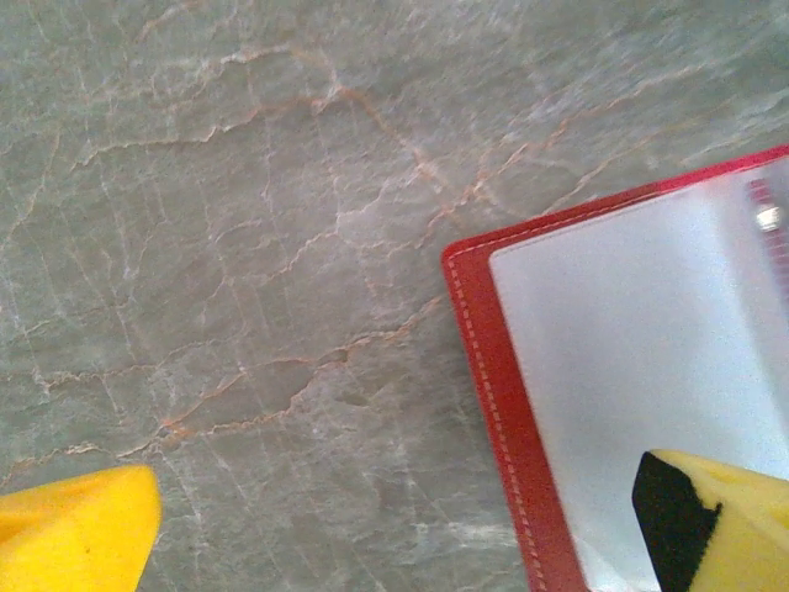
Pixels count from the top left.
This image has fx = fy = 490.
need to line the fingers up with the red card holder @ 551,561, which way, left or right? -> right
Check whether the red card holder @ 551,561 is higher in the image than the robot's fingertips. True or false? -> false
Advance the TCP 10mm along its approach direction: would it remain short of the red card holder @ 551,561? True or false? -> true
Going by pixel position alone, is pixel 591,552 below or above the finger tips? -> below
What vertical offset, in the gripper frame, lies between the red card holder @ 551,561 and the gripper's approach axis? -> down by 56mm
